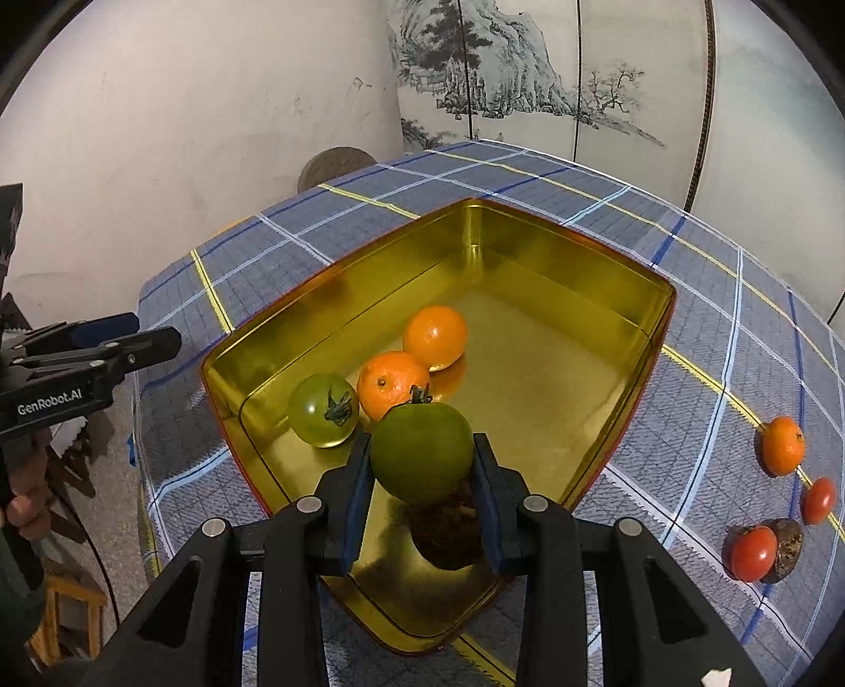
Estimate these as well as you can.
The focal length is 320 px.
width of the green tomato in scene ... 3.4 cm.
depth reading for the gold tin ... 23.8 cm.
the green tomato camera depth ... 9.6 cm.
